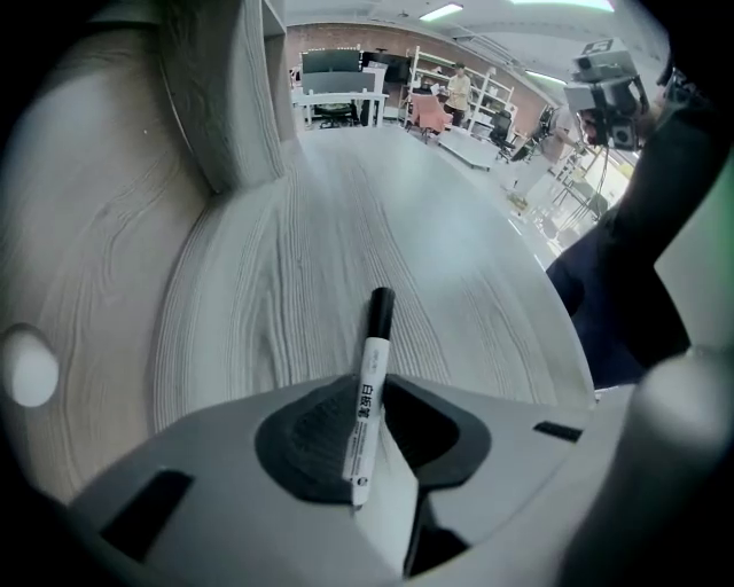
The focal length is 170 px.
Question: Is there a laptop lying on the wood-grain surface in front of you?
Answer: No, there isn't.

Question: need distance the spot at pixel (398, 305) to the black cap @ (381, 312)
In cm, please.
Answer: 1.7 cm

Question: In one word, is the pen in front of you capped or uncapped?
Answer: Capped

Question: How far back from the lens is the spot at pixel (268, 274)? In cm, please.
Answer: 14.7 cm

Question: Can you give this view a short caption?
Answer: Whiteboard marker at the gripper, office behind

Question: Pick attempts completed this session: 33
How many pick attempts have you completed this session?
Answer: 33 pick attempts

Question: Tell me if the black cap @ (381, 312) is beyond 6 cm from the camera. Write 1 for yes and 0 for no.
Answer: 1

